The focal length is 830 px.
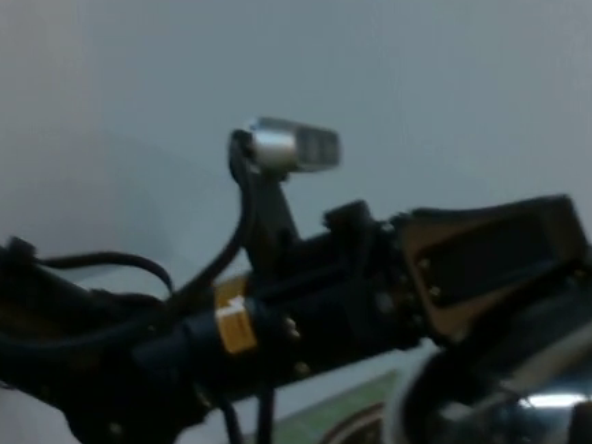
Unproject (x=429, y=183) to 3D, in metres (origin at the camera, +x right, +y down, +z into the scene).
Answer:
(0.120, -0.034, 0.746)

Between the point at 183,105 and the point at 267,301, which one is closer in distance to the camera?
the point at 267,301

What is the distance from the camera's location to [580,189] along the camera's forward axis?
2.168 ft

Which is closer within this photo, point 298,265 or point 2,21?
point 298,265

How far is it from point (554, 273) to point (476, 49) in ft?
1.233

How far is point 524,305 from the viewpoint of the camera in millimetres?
332

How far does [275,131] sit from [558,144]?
358 millimetres

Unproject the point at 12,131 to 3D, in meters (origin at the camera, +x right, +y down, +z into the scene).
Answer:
(-0.320, -0.102, 0.946)

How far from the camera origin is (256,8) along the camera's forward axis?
796 millimetres

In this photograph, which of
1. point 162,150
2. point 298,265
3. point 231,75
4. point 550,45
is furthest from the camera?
point 162,150

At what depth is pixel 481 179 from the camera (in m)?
0.711

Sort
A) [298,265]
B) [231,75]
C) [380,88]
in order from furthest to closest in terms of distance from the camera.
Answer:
1. [231,75]
2. [380,88]
3. [298,265]

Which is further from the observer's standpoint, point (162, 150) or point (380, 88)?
point (162, 150)

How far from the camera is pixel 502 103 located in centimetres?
67.4

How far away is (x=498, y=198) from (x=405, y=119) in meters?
0.108

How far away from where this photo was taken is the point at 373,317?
330 mm

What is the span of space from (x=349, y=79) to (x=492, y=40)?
14.6cm

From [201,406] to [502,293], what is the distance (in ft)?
0.470

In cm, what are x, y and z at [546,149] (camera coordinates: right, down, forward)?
(20.0, -5.8, 66.6)

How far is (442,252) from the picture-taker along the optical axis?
326mm

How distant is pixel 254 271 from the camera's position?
351 millimetres

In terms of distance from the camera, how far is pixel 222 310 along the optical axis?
0.354 m

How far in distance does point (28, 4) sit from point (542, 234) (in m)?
0.722
